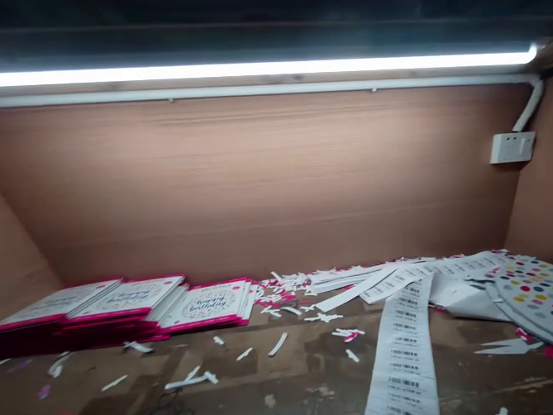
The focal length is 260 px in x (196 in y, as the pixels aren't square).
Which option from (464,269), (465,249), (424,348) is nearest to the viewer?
(424,348)

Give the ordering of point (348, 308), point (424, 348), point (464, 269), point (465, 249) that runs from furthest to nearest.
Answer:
point (465, 249) > point (464, 269) > point (348, 308) > point (424, 348)

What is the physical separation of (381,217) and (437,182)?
0.617 feet

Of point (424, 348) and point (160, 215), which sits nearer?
point (424, 348)

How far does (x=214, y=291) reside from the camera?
2.087ft

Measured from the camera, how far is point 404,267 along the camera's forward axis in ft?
1.903

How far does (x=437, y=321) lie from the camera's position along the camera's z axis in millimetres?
397

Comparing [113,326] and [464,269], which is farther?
[464,269]

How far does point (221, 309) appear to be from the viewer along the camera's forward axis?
0.544 meters

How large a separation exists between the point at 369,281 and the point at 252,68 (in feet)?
2.038

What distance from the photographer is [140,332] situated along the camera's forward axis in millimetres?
500

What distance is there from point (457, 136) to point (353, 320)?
617mm

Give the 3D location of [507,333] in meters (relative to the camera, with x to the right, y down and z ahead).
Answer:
(0.382, 0.276, 0.340)

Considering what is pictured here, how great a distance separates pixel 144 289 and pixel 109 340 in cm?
13.6

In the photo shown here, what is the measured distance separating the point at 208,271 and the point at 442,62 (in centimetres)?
76.6

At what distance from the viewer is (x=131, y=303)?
54.7 cm

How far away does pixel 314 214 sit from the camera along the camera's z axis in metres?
0.670

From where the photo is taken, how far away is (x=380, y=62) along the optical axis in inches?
19.93

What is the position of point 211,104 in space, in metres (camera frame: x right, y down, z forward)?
(-0.124, -0.274, 0.609)

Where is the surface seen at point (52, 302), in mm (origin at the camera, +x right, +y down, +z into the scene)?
(-456, 266, 599)

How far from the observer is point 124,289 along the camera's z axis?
0.635 metres

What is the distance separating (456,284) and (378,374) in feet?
1.016

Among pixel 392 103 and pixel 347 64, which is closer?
pixel 347 64
